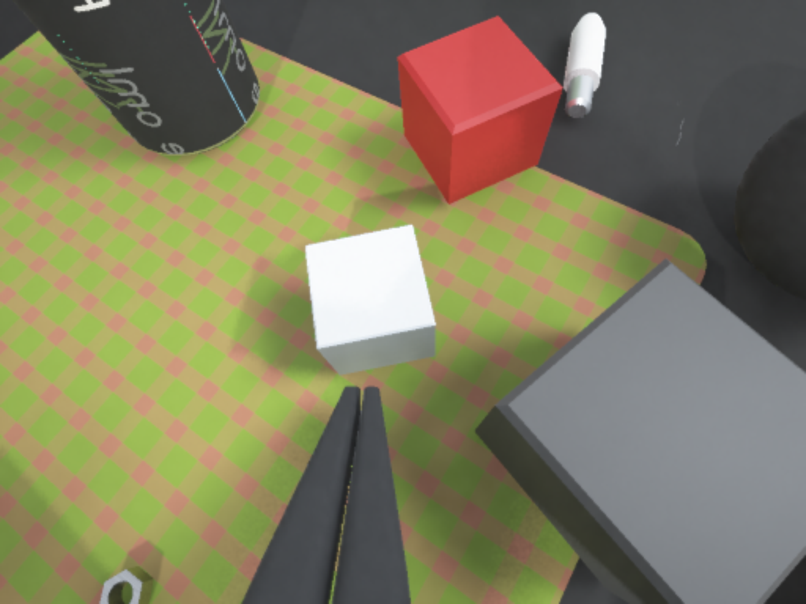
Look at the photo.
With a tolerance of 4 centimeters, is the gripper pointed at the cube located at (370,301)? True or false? true
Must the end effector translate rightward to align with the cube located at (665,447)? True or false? true
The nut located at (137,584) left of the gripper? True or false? true
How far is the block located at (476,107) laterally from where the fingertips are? right 2.9 centimeters
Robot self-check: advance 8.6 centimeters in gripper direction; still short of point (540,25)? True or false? true
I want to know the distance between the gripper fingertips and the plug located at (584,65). 14.0 centimeters
